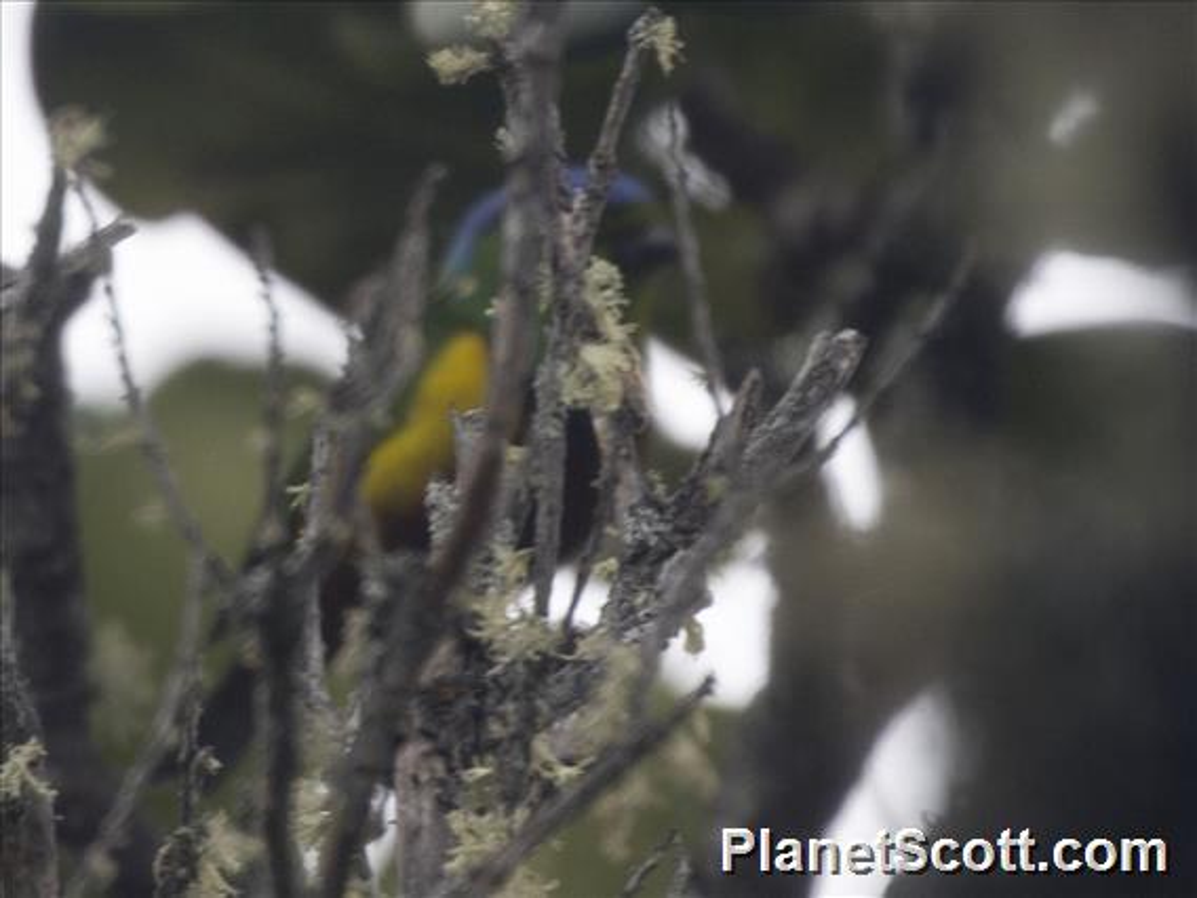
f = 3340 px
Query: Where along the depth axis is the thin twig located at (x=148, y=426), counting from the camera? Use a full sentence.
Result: The thin twig located at (x=148, y=426) sits 20 in from the camera.
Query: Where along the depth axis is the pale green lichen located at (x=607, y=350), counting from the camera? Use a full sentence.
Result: The pale green lichen located at (x=607, y=350) sits 21 in from the camera.
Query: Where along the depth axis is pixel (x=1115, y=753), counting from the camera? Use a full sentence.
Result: Pixel (x=1115, y=753) sits 29 in from the camera.
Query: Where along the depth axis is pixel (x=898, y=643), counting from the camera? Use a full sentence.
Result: Pixel (x=898, y=643) sits 30 in from the camera.
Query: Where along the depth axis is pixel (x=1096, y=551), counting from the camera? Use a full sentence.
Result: Pixel (x=1096, y=551) sits 31 in from the camera.
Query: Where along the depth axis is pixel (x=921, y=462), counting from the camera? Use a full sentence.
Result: Pixel (x=921, y=462) sits 31 in from the camera.
